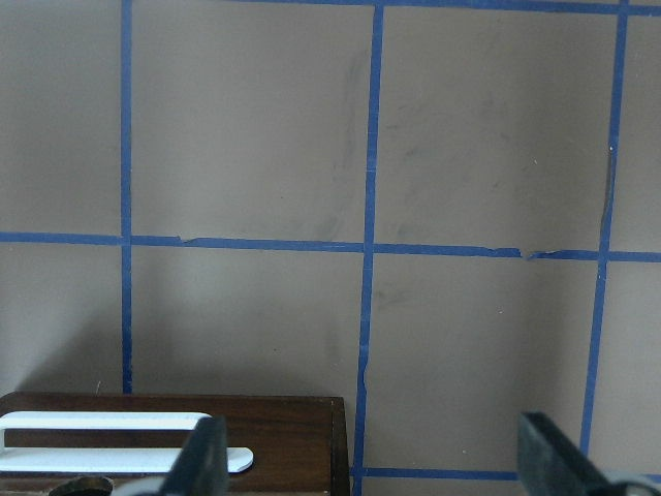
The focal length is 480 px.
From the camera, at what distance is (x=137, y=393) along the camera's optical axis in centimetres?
49.9

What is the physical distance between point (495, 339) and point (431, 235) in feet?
0.422

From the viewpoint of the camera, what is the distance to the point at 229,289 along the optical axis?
1.604ft

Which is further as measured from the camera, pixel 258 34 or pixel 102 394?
pixel 102 394

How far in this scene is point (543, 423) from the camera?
13.4 cm

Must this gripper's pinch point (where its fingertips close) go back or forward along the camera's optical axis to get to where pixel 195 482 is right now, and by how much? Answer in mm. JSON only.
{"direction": "back", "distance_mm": 47}

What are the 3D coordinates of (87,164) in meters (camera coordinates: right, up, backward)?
(-0.249, 0.080, -0.476)

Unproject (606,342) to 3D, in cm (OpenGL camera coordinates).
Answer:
(28.2, -10.2, -49.6)

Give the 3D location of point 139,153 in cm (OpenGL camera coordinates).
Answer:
(-19.6, 9.1, -47.5)

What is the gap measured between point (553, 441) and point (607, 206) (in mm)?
428

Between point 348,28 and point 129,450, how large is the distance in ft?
1.352

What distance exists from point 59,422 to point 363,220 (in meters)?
0.307

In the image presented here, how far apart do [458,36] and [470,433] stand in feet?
1.331

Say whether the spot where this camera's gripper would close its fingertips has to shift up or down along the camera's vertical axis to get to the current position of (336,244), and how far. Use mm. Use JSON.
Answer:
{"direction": "up", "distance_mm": 61}

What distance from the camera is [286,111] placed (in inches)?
18.58

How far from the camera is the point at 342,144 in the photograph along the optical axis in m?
0.475

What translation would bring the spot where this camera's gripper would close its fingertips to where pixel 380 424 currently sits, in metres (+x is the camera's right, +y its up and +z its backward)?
(0.036, -0.129, -0.344)

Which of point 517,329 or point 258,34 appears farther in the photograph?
point 517,329

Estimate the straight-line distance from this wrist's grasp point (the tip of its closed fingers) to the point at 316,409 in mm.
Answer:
322

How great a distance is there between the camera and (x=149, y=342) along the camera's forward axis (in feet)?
1.620

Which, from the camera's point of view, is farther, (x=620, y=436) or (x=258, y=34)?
(x=620, y=436)

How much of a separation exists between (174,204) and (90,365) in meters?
0.191

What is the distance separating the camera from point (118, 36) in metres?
0.464

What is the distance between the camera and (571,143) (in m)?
0.475

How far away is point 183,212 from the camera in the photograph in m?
0.481
